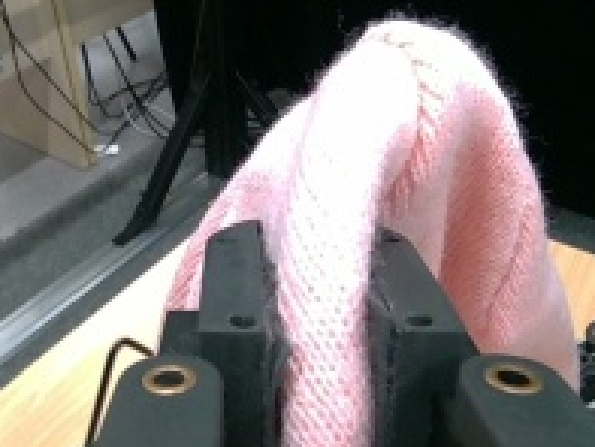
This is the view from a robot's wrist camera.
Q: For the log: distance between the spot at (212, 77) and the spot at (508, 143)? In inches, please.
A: 54.0 inches
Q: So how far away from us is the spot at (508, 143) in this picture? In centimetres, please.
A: 13.9 centimetres
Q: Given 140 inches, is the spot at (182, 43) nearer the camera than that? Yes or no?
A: yes
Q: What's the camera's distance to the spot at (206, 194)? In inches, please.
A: 63.4 inches
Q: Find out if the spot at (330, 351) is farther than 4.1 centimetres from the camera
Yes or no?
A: yes
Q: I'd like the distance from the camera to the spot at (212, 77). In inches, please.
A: 57.3 inches
